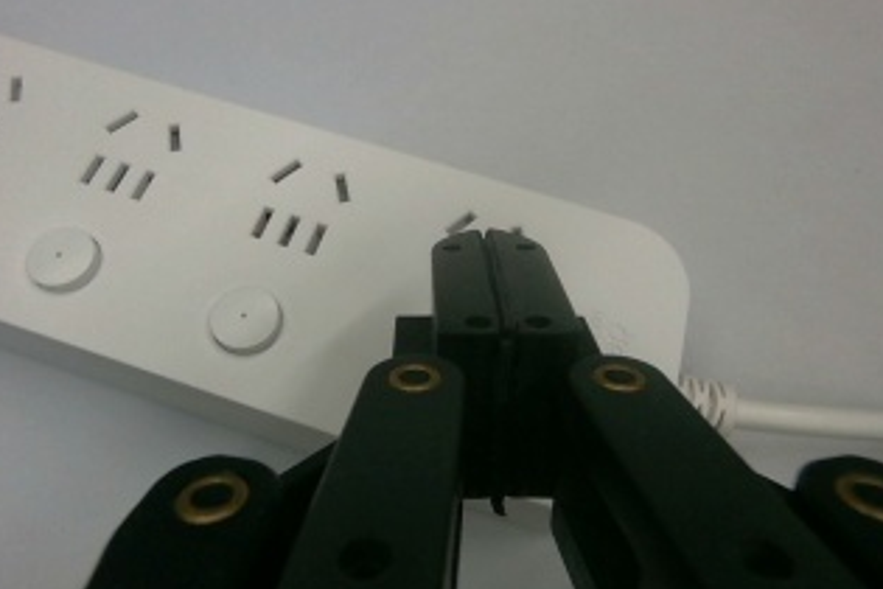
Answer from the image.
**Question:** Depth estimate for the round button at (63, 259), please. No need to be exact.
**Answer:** 13 cm

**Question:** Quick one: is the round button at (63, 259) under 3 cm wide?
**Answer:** Yes

